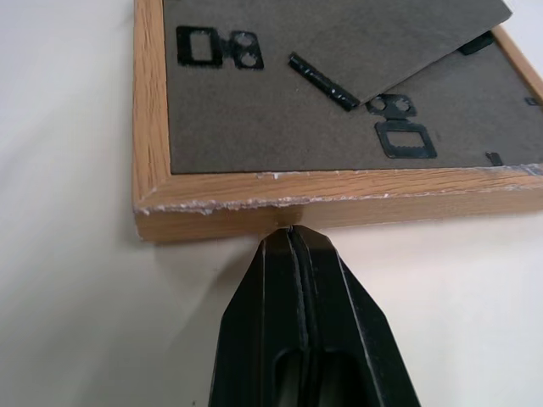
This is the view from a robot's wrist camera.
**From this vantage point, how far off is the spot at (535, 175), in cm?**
11.6 cm

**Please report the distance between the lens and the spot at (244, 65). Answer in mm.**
112 mm

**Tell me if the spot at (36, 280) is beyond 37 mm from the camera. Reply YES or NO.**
YES

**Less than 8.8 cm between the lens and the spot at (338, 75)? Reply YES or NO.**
NO

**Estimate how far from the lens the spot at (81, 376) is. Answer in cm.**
8.2 cm

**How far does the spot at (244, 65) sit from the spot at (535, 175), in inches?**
4.2 in

